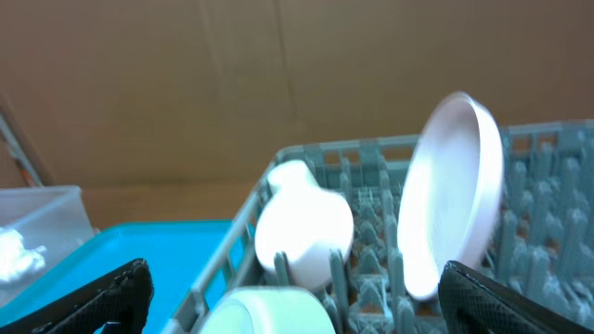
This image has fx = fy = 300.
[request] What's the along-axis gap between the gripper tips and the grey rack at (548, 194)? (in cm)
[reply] 20.7
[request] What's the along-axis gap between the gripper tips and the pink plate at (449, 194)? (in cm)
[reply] 17.5
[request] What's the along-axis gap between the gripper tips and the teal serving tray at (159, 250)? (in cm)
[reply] 30.2
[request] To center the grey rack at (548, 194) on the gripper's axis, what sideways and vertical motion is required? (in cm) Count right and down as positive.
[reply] 26.9, 8.9
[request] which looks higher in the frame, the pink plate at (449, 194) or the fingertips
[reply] The pink plate at (449, 194).
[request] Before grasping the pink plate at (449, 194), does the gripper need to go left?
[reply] No.
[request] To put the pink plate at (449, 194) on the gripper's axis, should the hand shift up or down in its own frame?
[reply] down
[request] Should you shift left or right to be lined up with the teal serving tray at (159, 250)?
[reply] left
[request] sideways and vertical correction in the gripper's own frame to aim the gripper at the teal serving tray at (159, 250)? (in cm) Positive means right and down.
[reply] -21.6, 24.8
